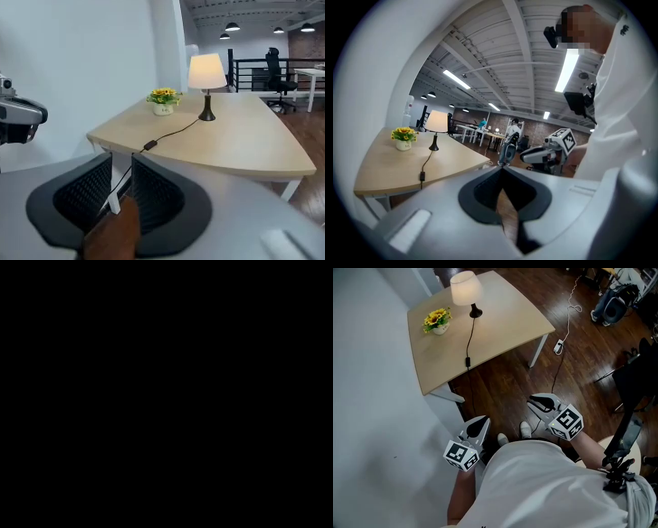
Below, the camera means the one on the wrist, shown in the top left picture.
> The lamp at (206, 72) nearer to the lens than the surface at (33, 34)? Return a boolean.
false
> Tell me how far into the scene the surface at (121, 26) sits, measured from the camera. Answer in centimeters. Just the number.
78.0
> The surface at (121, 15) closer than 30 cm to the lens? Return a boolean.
false
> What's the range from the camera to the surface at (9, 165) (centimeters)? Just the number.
32.3
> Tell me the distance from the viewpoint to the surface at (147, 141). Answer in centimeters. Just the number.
62.4
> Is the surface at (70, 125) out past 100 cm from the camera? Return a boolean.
false
